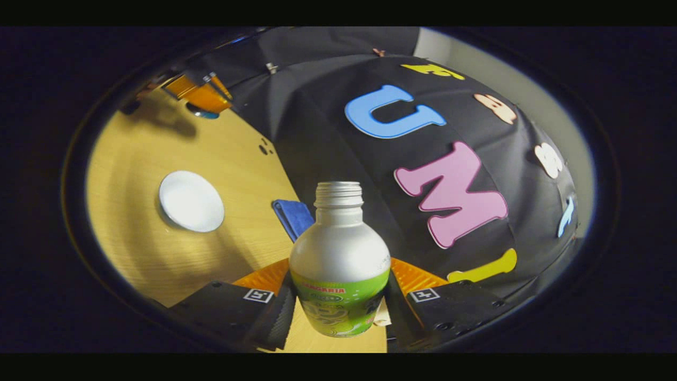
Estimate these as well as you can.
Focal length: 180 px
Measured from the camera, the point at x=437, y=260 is 41.9 cm away.
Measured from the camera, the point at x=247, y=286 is 7.4 cm away.
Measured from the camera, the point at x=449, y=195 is 42.9 cm away.
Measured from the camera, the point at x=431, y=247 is 43.3 cm away.
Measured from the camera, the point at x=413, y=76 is 45.8 cm away.
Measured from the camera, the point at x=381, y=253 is 8.6 cm away.
